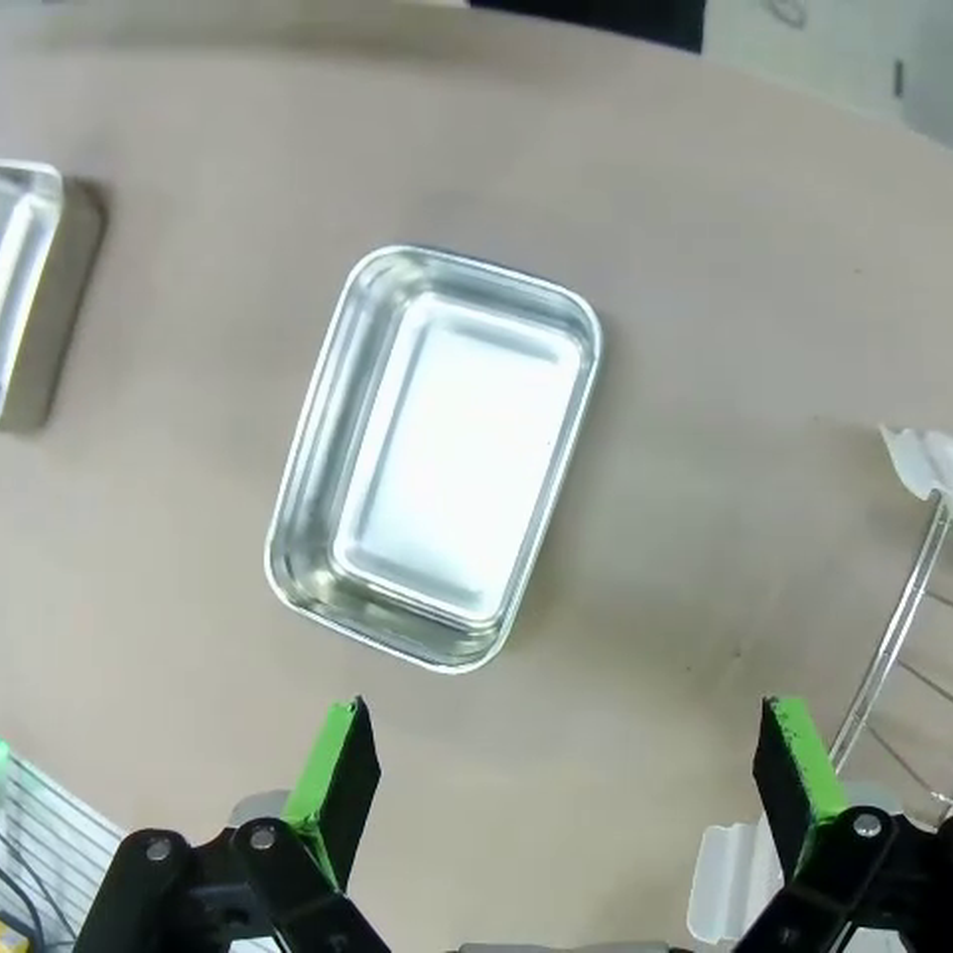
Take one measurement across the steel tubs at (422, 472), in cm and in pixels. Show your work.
Actual span ≈ 18.7 cm
Endpoints: (366, 643), (492, 265)
Apparent span = √((492 − 366)² + (643 − 265)²) = 398 px
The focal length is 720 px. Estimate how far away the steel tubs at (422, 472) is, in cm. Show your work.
Depth = focal length × actual span / apparent span = 720 × 18.7 / 398 = 33.8 cm
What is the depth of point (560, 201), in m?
0.359
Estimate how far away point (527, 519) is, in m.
0.367
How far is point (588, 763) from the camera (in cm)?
36.9
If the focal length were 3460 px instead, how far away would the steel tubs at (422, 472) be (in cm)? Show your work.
Depth = focal length × actual span / apparent span = 3460 × 18.7 / 398 = 162.6 cm
